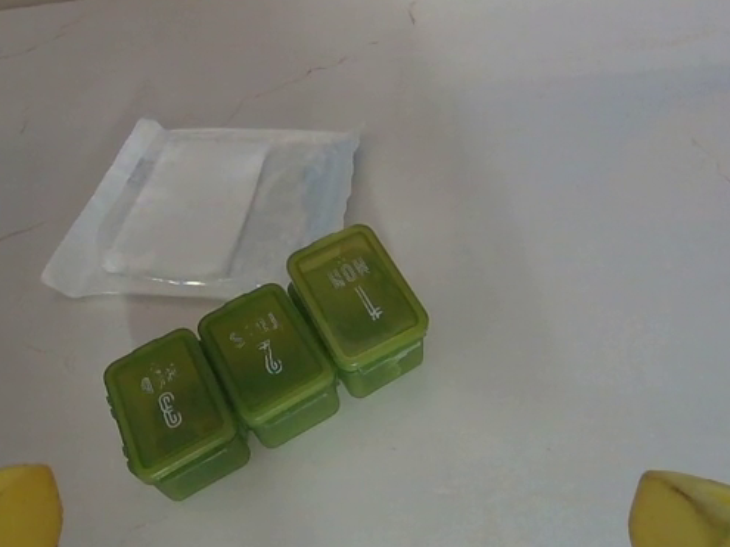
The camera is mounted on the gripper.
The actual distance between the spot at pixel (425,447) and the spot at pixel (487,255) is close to 74 millimeters.
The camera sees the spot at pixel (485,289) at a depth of 196 millimeters.
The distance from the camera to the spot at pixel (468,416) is 168 millimeters.
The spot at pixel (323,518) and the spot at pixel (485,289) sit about 90 millimeters from each other.
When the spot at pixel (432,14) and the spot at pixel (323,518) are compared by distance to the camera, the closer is the spot at pixel (323,518).
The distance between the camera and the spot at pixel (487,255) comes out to 206 millimeters.
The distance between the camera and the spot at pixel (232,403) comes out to 156 millimeters.
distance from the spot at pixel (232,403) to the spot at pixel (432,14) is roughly 249 millimeters
